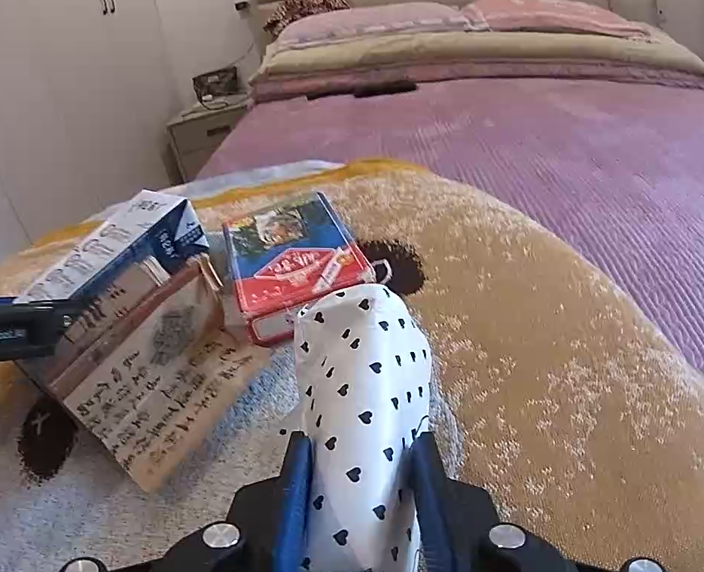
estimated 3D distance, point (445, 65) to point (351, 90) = 30.7cm
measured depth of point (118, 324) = 17.8cm
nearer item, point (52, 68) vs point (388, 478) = point (388, 478)
